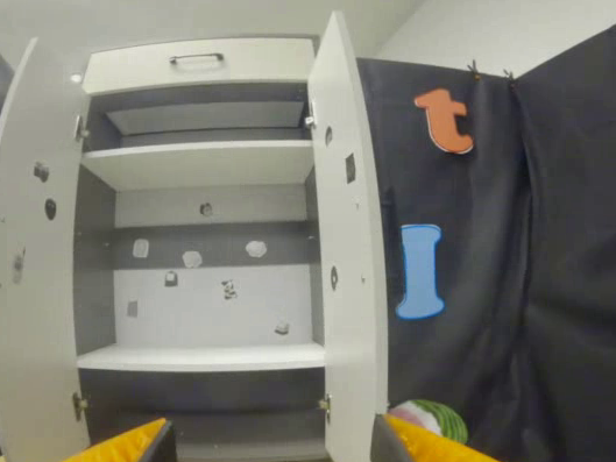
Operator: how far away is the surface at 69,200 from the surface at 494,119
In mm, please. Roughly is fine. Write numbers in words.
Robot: One thousand three hundred fourteen millimetres.
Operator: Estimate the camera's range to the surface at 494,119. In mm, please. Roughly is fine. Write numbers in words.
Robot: One thousand one hundred seventy millimetres.
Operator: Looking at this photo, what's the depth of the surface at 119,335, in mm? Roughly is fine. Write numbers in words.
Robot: Eight hundred thirty-two millimetres.
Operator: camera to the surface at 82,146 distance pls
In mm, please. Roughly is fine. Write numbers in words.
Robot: Six hundred fifty-two millimetres.
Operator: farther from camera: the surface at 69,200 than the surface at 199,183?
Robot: No.
